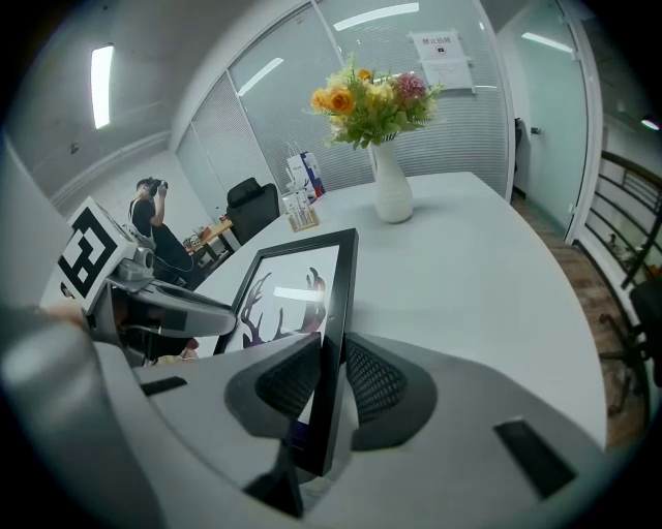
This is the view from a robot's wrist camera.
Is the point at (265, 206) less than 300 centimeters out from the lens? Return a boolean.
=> True
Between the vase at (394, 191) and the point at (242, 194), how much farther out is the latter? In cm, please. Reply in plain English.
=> 77.0 centimeters farther.
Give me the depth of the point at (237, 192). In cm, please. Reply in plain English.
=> Roughly 109.7 centimeters.
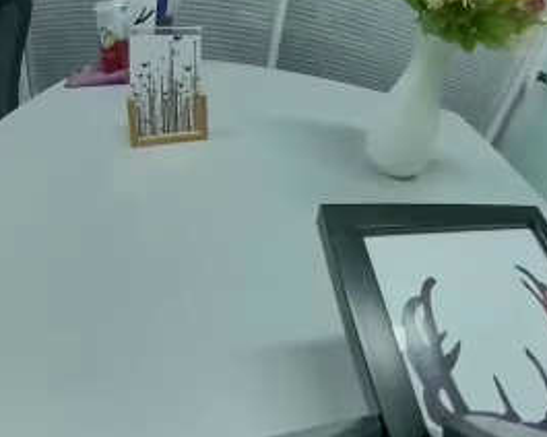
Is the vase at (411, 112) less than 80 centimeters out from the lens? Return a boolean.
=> True
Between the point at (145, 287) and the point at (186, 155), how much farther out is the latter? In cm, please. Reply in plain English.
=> 16.2 centimeters farther.
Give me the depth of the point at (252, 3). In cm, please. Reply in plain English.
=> Roughly 110.6 centimeters.
